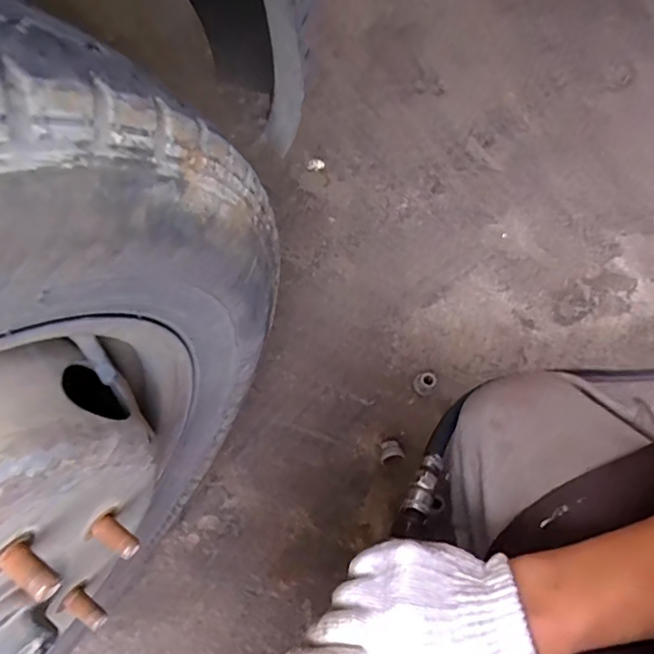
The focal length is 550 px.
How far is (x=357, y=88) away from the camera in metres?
1.008

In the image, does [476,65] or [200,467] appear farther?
[476,65]

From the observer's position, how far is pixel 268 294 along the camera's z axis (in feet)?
1.335

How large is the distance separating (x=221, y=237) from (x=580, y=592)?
0.290 m

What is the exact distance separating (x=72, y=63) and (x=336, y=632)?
0.323 metres

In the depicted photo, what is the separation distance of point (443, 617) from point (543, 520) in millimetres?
119

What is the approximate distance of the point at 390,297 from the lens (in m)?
0.840

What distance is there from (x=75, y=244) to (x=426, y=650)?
276 mm

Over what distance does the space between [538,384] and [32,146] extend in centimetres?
39.8

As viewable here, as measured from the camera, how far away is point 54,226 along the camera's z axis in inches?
7.24

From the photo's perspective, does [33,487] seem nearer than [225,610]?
Yes

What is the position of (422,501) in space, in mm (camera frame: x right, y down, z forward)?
(72, 133, 421)

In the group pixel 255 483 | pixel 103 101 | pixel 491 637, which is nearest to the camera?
pixel 103 101

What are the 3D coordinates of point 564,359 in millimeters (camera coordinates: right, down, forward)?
(347, 48, 810)

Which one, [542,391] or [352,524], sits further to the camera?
[352,524]

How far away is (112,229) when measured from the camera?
0.692 feet

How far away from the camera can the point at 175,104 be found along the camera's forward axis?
238mm

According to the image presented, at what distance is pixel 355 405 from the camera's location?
29.89 inches

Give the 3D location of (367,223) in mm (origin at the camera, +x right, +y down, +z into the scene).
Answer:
(65, -169, 899)

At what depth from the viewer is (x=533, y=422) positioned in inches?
16.86

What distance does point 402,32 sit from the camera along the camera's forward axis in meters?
1.093

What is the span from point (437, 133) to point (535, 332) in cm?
41.3

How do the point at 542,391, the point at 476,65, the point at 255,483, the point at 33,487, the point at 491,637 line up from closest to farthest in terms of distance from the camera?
1. the point at 33,487
2. the point at 491,637
3. the point at 542,391
4. the point at 255,483
5. the point at 476,65
